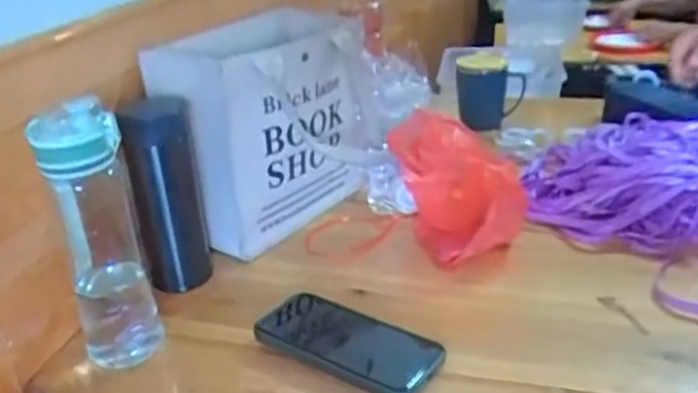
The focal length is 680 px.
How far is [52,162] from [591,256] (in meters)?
0.534

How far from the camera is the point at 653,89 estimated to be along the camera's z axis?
3.398ft

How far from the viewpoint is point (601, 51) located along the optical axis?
243.5 cm

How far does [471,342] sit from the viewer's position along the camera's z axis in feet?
1.972

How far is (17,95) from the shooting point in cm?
79.1

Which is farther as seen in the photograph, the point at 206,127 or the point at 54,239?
the point at 206,127

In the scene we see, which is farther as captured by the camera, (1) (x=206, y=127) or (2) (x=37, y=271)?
(1) (x=206, y=127)

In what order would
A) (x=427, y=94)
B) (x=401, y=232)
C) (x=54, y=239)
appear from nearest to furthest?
(x=54, y=239)
(x=401, y=232)
(x=427, y=94)

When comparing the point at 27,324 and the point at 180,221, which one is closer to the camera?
the point at 27,324

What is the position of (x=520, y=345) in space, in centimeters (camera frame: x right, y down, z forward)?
(15.0, 13.1, 59.6)

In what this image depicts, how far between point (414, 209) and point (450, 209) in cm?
4.3

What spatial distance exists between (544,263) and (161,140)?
0.414m

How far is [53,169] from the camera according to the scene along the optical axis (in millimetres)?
536

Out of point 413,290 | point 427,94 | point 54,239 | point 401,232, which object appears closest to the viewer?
point 54,239

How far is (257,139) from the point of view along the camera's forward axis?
29.32 inches

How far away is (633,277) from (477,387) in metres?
0.226

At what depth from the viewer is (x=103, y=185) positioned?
0.609 m

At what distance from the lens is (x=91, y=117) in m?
0.538

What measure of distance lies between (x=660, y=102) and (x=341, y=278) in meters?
0.631

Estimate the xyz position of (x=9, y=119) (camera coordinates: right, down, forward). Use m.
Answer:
(-0.405, -0.092, 0.809)

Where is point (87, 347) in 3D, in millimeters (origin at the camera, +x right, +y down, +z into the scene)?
(-237, 137, 616)

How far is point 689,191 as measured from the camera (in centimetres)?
73.5

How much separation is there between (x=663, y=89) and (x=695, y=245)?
0.407 meters
